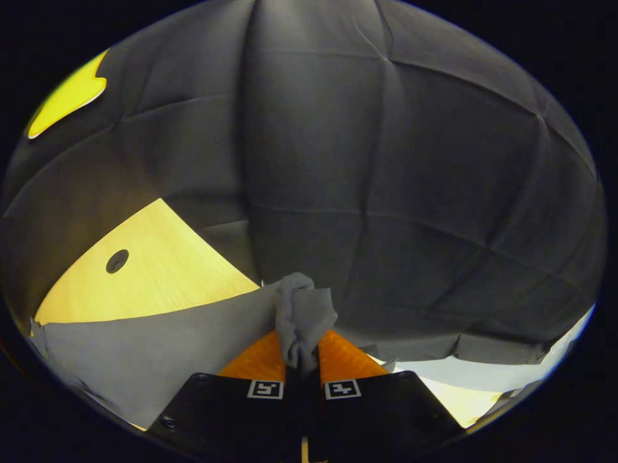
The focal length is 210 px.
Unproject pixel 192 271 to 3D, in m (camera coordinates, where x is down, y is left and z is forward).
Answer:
(0.056, 0.144, 0.222)

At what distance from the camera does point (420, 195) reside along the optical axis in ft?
1.190

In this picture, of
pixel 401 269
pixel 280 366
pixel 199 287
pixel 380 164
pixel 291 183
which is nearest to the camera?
pixel 280 366

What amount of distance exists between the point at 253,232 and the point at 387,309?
1.597 feet

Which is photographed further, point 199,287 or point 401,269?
point 401,269

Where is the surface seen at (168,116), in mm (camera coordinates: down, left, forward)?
(-265, 274, 275)

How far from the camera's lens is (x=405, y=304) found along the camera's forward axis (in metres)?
0.549

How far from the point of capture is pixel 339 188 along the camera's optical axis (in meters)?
0.402

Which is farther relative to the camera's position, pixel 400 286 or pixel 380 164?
pixel 400 286

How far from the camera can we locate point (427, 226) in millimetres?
394

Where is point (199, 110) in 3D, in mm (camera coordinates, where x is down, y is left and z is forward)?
(-288, 221, 314)

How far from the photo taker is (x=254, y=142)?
1.255 feet

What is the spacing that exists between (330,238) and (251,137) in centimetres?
31.1

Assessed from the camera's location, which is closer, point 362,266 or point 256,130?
point 256,130

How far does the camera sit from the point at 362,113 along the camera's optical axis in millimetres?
304

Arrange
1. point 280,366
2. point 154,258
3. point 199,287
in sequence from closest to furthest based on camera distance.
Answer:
point 280,366
point 199,287
point 154,258

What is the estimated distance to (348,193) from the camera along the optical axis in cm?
40.4

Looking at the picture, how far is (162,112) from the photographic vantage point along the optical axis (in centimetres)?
25.9

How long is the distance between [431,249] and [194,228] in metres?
0.574

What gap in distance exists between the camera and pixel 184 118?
0.304 m

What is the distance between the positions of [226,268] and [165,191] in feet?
0.996

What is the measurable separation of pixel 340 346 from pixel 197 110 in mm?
486
